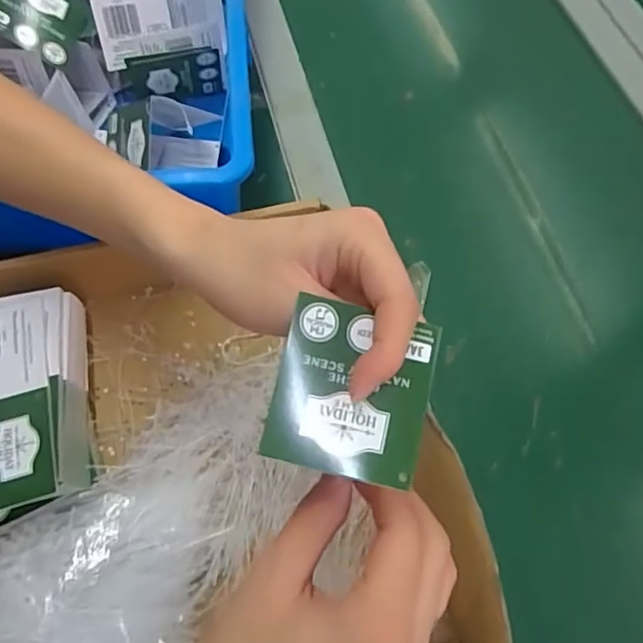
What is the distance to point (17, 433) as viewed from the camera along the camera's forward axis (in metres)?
0.317

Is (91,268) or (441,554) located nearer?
(441,554)

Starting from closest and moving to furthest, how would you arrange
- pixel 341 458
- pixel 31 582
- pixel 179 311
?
pixel 341 458, pixel 31 582, pixel 179 311

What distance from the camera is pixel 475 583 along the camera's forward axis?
0.294 metres

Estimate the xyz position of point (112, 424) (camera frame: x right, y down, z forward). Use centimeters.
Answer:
(-13.8, 6.8, 37.2)

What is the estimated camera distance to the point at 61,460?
316 mm

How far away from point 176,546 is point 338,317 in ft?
0.565

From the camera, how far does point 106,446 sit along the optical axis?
14.41 inches

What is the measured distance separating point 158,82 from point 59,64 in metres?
0.076

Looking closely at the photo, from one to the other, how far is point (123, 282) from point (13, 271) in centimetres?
6.8

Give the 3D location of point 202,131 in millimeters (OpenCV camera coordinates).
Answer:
(-102, -162, 482)

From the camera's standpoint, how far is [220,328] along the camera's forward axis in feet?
1.309

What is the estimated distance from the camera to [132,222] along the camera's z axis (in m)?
0.275

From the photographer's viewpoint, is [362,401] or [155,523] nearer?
[362,401]

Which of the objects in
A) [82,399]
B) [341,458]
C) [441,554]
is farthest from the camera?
[82,399]

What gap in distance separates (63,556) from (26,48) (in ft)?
1.174

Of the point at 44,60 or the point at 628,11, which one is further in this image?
the point at 628,11

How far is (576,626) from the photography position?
337 millimetres

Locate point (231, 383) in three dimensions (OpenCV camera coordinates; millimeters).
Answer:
(-60, 41, 373)

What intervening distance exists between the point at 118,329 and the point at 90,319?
2.3cm

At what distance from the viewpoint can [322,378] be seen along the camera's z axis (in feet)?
0.772

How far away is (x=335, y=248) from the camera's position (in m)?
0.241

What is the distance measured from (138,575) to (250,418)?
0.353ft
